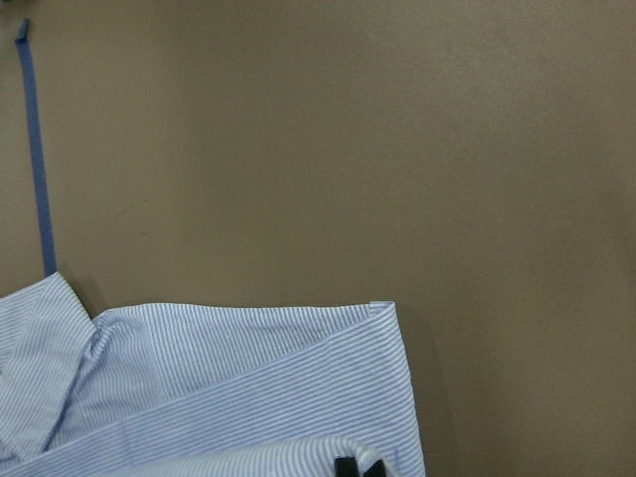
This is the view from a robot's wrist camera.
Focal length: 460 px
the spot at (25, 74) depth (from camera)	324 millimetres
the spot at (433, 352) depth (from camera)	241 millimetres
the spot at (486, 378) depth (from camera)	233 millimetres
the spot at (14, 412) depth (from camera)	303 millimetres
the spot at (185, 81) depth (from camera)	290 millimetres
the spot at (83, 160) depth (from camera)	304 millimetres
